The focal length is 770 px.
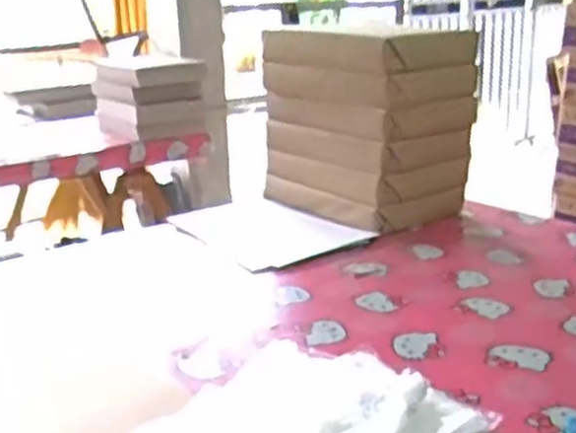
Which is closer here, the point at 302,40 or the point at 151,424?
the point at 151,424

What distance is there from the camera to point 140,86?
7.894 feet

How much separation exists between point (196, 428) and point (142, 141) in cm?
174.0

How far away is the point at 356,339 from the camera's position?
105.1 centimetres

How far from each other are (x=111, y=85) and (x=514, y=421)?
1.914m

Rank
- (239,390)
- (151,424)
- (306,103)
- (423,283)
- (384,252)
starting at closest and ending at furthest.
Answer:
1. (151,424)
2. (239,390)
3. (423,283)
4. (384,252)
5. (306,103)

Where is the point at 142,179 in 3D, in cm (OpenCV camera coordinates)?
(-47.9, -12.1, 253.7)

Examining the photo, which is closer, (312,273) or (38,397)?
(38,397)

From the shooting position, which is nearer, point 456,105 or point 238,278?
point 238,278

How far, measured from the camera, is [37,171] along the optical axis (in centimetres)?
235.3

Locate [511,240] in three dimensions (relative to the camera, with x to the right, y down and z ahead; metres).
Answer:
(0.427, 0.046, 1.472)

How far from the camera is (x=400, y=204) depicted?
1.469 metres

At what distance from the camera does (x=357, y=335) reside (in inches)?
41.89

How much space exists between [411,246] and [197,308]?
1.475 feet

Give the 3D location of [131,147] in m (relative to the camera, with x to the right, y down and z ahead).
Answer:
(-0.492, -0.214, 2.431)

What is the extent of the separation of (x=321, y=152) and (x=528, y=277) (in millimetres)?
508

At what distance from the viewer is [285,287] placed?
1.261m

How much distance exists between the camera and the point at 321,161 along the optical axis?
156.8 centimetres

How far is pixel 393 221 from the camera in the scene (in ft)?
4.829

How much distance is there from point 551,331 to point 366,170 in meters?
0.521

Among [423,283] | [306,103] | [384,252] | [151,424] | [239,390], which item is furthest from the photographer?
[306,103]

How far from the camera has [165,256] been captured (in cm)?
140.1

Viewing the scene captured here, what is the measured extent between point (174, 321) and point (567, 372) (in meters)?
0.580
